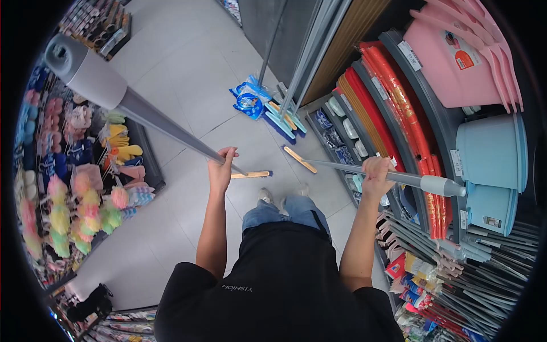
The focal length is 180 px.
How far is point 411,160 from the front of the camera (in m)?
0.60

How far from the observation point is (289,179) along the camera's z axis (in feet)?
4.87

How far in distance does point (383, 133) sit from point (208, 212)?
78.2cm

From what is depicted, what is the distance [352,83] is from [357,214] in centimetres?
62.1

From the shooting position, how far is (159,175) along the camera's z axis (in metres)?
1.36

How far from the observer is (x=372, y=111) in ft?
2.27

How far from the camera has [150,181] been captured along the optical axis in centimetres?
129.6

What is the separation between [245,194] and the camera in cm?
146.7

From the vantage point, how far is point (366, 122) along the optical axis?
0.78 metres

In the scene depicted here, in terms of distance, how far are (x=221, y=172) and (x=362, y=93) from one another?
688mm

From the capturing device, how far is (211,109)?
1.46 m

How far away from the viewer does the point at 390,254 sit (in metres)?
1.32

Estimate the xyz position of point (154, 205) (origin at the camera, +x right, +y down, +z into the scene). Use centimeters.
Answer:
(-129.3, 33.4, 141.7)

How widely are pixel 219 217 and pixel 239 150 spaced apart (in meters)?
1.13

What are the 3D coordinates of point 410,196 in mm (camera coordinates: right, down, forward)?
(718, 132, 776)

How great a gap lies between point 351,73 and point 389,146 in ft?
1.25

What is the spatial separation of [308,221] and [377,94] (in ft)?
1.93

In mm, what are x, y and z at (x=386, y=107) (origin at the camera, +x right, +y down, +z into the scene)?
(431, -267, 583)
